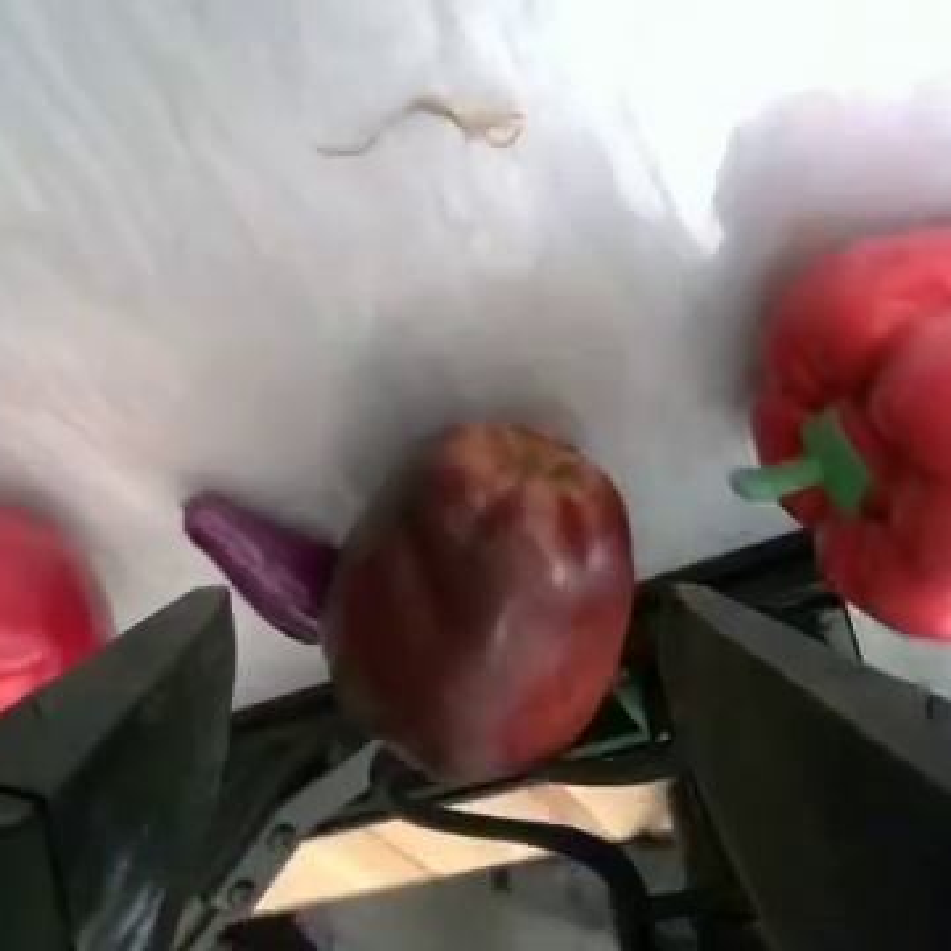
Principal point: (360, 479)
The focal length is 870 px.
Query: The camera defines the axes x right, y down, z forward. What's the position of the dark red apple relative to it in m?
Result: (0.020, 0.021, 0.162)
